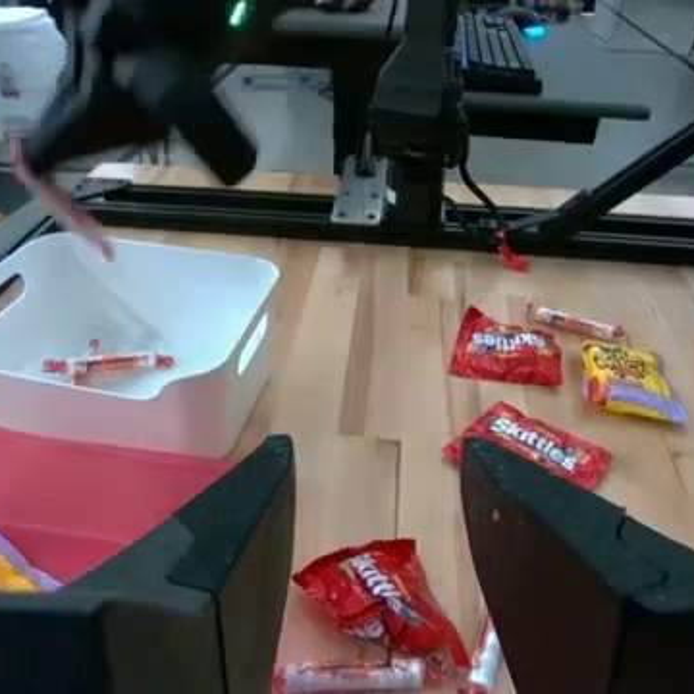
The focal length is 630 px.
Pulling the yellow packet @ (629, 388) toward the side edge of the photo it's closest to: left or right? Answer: right
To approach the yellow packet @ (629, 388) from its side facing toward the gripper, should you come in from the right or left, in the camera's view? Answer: left
